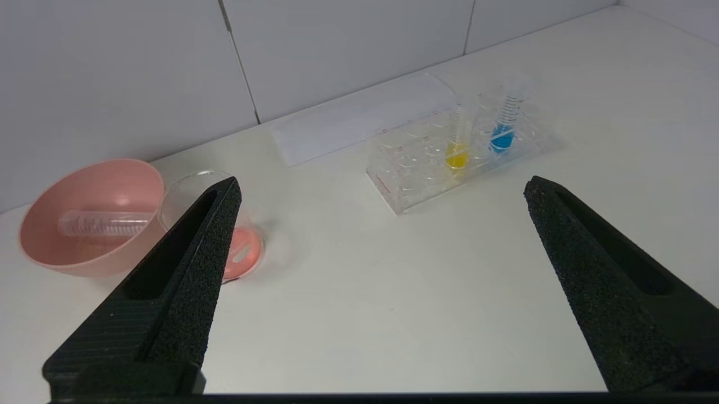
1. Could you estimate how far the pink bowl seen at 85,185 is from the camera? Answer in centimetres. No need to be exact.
44 cm
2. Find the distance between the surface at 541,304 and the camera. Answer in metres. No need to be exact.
0.38 m
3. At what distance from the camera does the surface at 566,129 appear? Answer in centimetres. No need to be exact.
54 cm
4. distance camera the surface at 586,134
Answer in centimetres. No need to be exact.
54 cm
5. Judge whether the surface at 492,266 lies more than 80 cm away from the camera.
No
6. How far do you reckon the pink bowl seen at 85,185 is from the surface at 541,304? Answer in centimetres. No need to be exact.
55 cm
